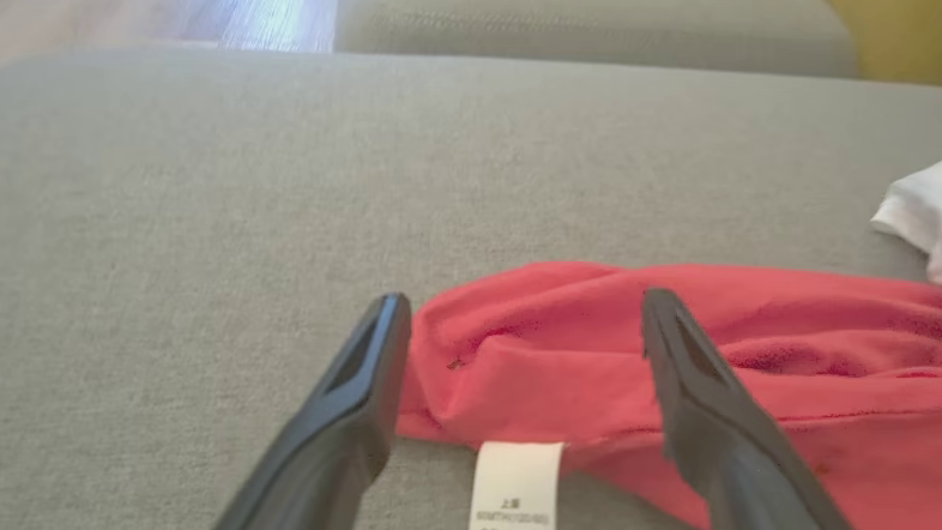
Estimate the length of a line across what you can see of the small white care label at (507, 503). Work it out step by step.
Real size ≈ 2.3 cm
Edge pixels: (471, 501), (556, 506)
Size in pixels = √((556 − 471)² + (506 − 501)²) = 85 px
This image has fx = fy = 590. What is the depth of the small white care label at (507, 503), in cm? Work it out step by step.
Distance = focal length × real size / size in pixels = 590 × 2.3 / 85 = 16.0 cm
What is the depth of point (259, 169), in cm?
26.8
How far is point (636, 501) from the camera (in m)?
0.177
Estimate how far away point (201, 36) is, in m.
1.128
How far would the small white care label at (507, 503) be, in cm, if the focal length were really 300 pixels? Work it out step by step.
Distance = focal length × real size / size in pixels = 300 × 2.3 / 85 = 8.1 cm
